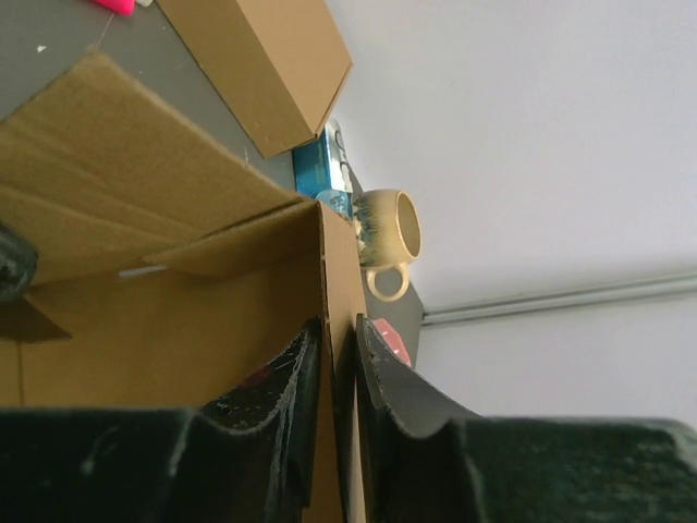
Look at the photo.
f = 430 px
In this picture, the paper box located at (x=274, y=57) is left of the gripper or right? Left, I think.
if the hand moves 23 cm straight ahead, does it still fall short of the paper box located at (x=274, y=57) Yes
